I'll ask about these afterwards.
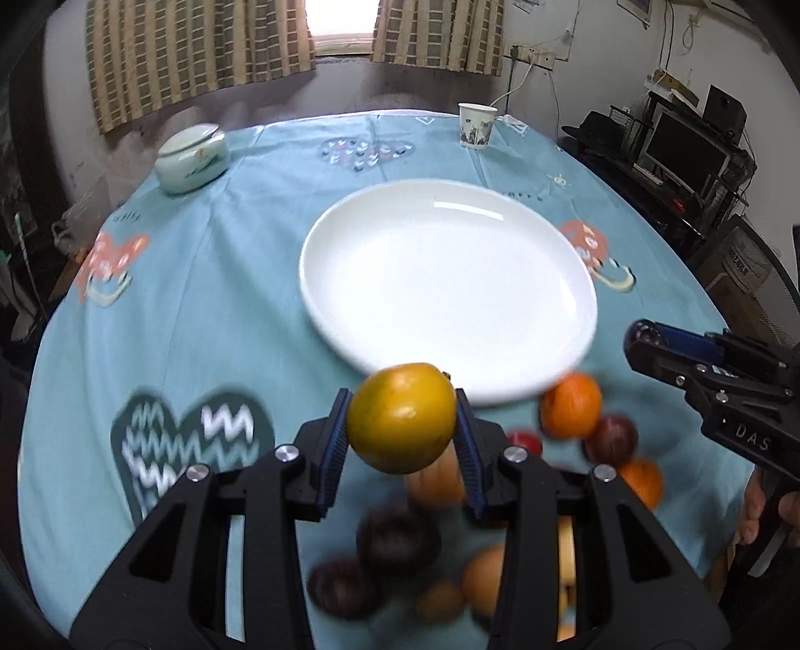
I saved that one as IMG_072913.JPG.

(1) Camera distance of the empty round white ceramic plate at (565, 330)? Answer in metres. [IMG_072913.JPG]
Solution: Depth: 0.228 m.
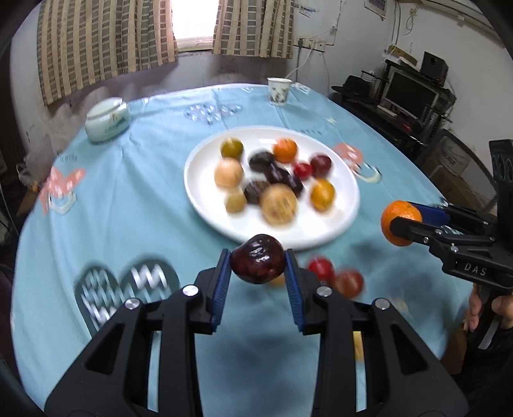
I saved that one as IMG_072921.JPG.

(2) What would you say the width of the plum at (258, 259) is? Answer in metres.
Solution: Around 0.030 m across.
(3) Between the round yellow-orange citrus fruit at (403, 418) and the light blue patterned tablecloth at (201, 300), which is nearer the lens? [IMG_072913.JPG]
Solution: The round yellow-orange citrus fruit is nearer.
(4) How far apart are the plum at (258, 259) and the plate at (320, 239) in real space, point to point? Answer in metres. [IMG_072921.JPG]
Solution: Looks like 0.124 m.
